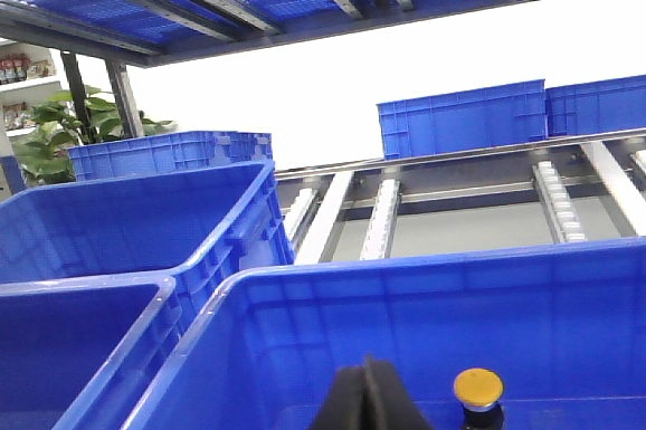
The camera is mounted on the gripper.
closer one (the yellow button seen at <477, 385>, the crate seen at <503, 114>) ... the yellow button
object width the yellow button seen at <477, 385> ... 3.7cm
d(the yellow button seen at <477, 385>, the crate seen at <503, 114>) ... 113.1cm
